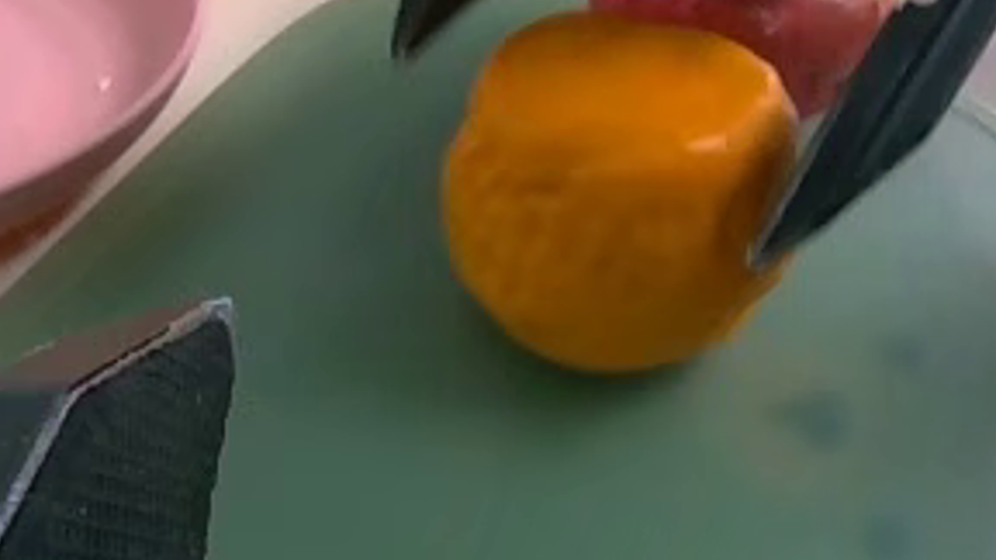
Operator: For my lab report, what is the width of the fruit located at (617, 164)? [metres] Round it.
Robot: 0.06 metres.
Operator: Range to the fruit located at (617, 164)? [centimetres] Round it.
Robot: 23 centimetres.
